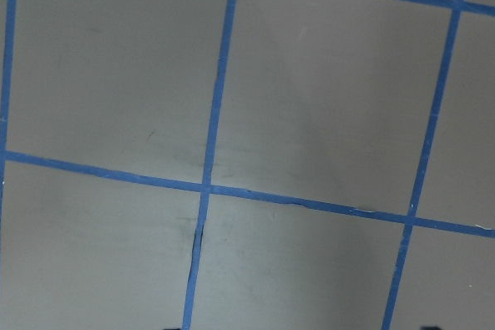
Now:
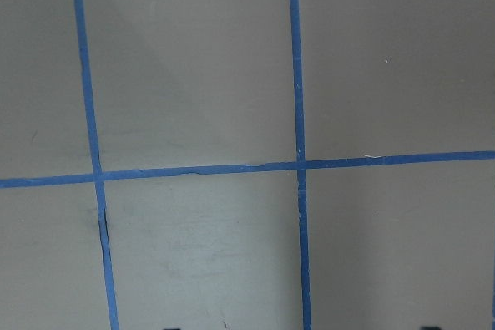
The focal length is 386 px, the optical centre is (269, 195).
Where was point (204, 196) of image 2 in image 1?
[305, 230]
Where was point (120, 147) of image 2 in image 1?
[235, 164]
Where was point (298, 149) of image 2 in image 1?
[411, 204]
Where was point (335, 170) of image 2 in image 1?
[443, 232]
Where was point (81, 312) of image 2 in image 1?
[155, 316]
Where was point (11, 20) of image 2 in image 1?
[156, 14]
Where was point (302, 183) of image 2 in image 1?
[406, 238]
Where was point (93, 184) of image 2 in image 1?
[198, 194]
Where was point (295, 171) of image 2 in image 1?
[402, 225]
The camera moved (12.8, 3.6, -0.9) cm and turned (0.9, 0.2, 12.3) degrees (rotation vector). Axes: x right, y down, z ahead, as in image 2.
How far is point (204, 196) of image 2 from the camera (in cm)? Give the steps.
In image 1: (305, 230)
Lens distortion: small
Corrected for the turn = (305, 230) rotated by (-0.9, -0.2, -12.3) degrees = (311, 228)
Shift in x = 311 − 204 = 107 px
Pixels from centre = 311 − 269 = 42 px
Depth = (focal length × move right − pixels from centre × move ahead) / shift = (386 × 12.8 − 42 × (-0.9)) / 107 = (4940.8 − (-37.8)) / 107 = 4978.6 / 107 = 46.5 cm
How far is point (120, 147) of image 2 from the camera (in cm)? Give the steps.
In image 1: (235, 164)
Lens distortion: small
Corrected for the turn = (235, 164) rotated by (-0.9, -0.2, -12.3) degrees = (229, 178)
Shift in x = 229 − 120 = 109 px
Pixels from centre = 229 − 269 = -40 px
Depth = (focal length × move right − pixels from centre × move ahead) / shift = (386 × 12.8 − (-40) × (-0.9)) / 109 = (4940.8 − 36) / 109 = 4904.8 / 109 = 45.0 cm
